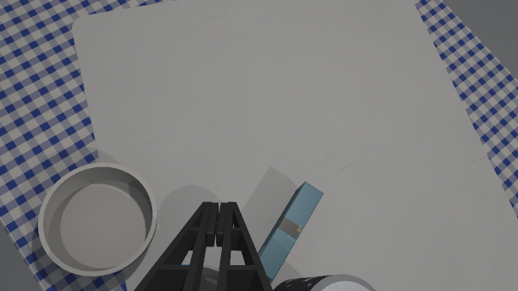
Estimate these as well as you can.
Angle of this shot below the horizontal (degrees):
70
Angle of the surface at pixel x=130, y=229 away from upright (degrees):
90
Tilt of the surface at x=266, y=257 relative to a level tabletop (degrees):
0
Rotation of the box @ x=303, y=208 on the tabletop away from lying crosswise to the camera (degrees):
58
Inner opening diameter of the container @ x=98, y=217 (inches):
3
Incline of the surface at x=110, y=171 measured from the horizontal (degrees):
85
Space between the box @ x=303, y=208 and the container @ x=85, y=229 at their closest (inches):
3
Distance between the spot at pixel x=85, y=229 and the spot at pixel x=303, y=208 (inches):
7
